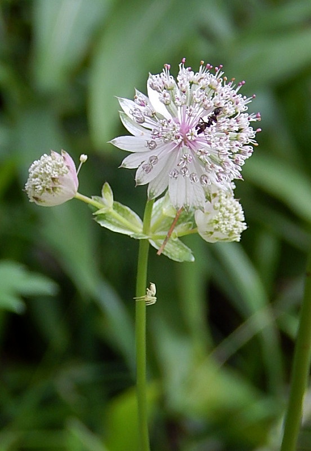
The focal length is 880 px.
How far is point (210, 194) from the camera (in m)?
0.17
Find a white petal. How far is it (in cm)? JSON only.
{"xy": [161, 178], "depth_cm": 16.8}
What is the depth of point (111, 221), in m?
0.17
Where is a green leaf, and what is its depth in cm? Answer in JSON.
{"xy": [120, 220], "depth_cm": 17.4}
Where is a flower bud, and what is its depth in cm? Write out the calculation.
Position in the image: (52, 180)
Opposite edges: (35, 203), (69, 155)
Apparent size = sqrt((69 - 35)^2 + (203 - 155)^2) = 59 px
True size ≈ 1.2 cm
Distance from the camera = focal length * true size / apparent size = 880 * 1.2 / 59 = 17.9 cm
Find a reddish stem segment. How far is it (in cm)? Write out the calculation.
Position in the image: (170, 231)
Opposite edges: (158, 255), (182, 207)
Apparent size = sqrt((182 - 158)^2 + (255 - 207)^2) = 54 px
True size ≈ 1.1 cm
Distance from the camera = focal length * true size / apparent size = 880 * 1.1 / 54 = 17.9 cm
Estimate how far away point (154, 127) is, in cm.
17.1
